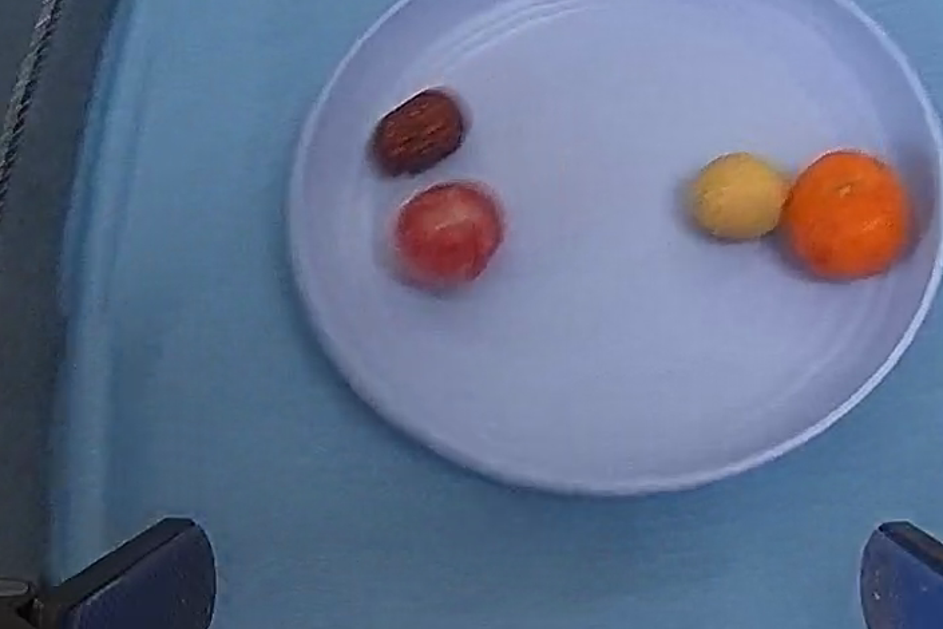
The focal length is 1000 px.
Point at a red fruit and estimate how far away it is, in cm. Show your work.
Position in the image: (450, 232)
Edges: (393, 235), (502, 235)
Apparent size = 502 - 393 = 109 px
Physical size ≈ 3.2 cm
Depth = focal length * physical size / apparent size = 1000 * 3.2 / 109 = 29.4 cm
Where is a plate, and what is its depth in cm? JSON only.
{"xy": [621, 352], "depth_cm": 28.9}
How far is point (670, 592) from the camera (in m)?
0.26
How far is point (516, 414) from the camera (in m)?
0.28
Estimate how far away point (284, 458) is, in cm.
28.5
